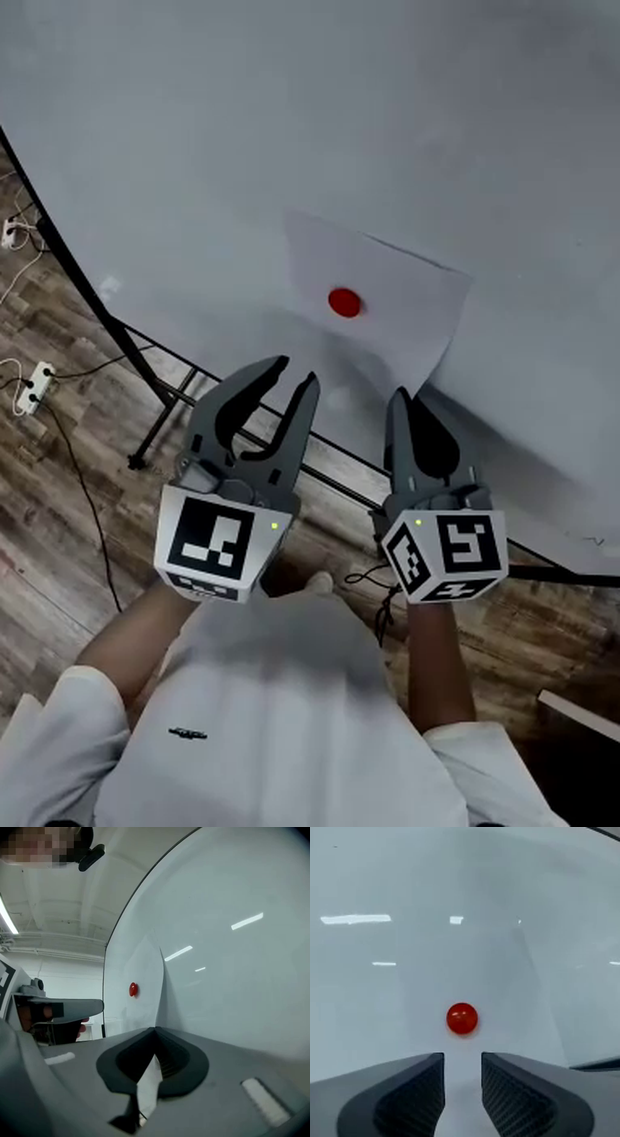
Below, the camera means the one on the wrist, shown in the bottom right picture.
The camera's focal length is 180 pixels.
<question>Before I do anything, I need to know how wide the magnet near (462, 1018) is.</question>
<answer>30 mm</answer>
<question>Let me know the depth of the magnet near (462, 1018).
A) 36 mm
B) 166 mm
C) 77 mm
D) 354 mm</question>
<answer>B) 166 mm</answer>
